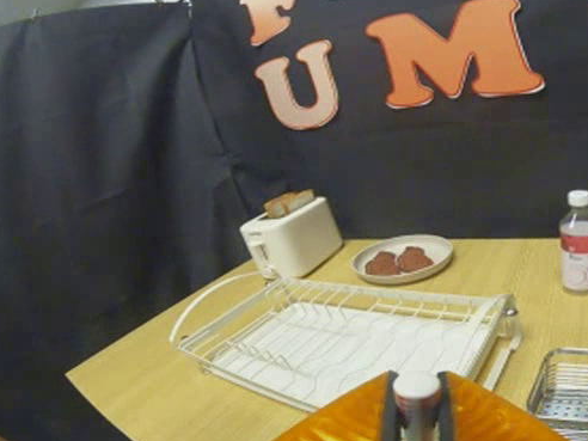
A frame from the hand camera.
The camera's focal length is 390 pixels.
In the real scene, pixel (537,274) and the empty dish rack at (336,341) are separated by 34.6 centimetres, point to point.
Seen from the camera, pixel (225,216) lies at a depth of 127.2 centimetres.
Taking depth into account, pixel (391,197) and pixel (225,216) are 59.3 centimetres apart.
In this photo, of the empty dish rack at (336,341) and pixel (489,126), the one closer to the camera is the empty dish rack at (336,341).
Between pixel (391,197) and pixel (537,274), the one closer to the camera is pixel (537,274).
Between pixel (461,160) and pixel (465,42), the one closer to the camera is pixel (465,42).
The vector from pixel (465,42) to pixel (489,126) has a length of 20.4 centimetres.
